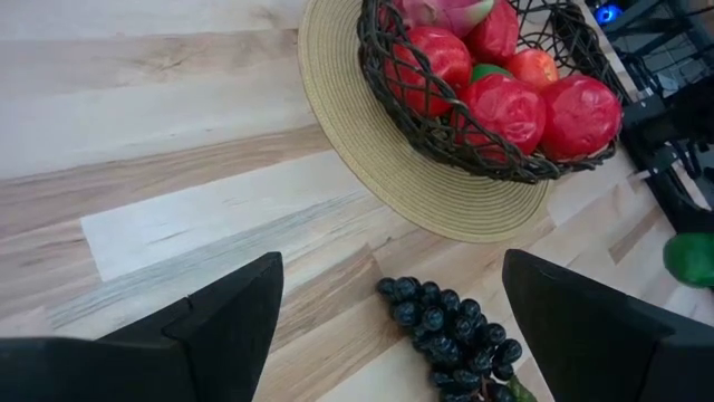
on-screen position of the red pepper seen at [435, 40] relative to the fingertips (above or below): above
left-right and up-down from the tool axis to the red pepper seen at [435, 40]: 55 mm right and 83 mm up
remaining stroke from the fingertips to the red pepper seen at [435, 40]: 253 mm
